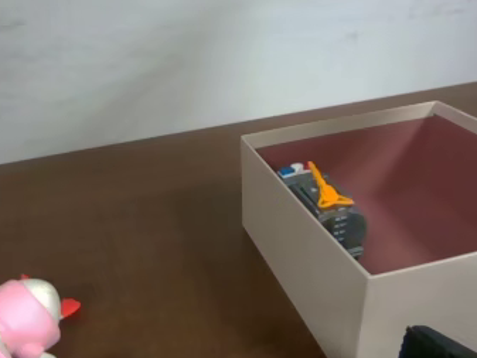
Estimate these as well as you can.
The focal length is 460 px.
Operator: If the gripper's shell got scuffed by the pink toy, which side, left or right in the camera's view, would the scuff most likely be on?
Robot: left
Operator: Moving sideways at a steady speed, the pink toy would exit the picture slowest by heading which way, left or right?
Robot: right
